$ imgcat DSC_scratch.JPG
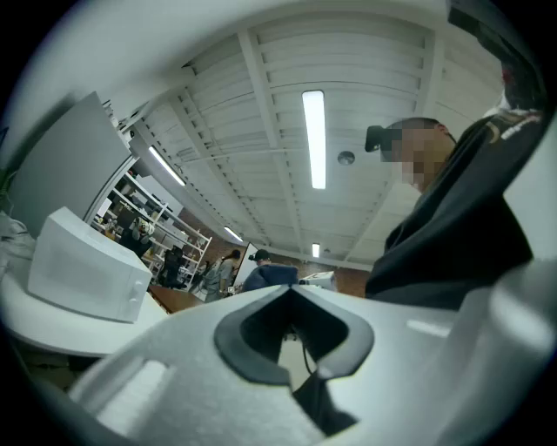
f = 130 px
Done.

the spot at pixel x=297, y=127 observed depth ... 1.44 metres.
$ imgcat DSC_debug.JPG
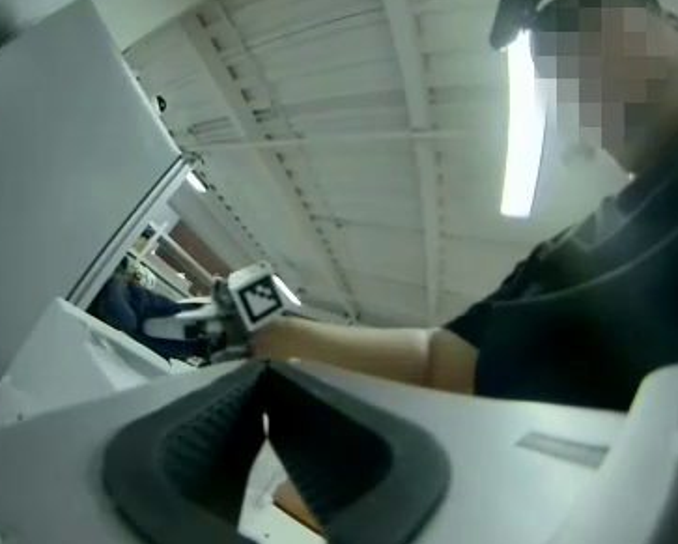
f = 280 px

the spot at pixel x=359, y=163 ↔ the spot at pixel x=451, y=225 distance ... 1.03 metres.
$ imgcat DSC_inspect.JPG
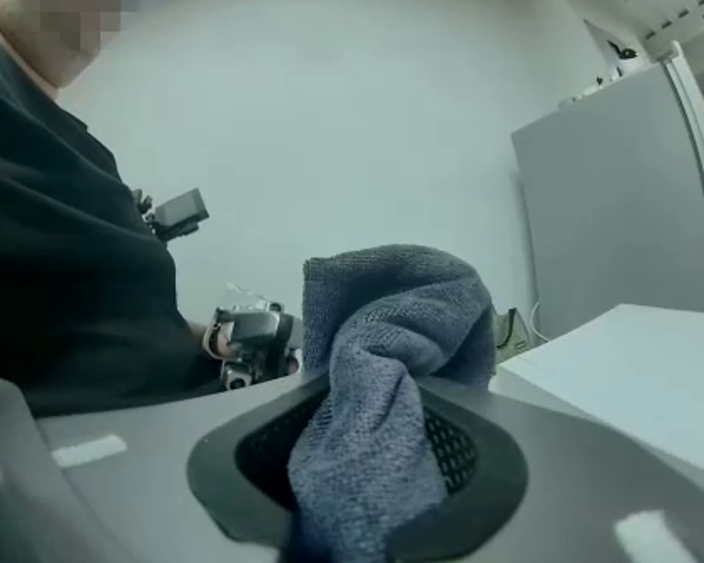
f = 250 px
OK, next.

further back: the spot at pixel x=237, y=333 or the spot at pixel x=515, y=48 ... The spot at pixel x=515, y=48.
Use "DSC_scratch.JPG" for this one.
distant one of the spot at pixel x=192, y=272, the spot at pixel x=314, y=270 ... The spot at pixel x=314, y=270.
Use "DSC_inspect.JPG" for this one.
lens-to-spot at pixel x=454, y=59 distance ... 0.72 metres.
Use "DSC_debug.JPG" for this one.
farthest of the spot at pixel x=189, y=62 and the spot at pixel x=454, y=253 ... The spot at pixel x=454, y=253.
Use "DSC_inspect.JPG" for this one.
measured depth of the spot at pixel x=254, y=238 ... 0.72 metres.
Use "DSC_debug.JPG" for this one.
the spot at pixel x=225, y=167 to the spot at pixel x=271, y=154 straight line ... 0.86 metres.
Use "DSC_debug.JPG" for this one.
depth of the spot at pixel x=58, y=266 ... 0.43 metres.
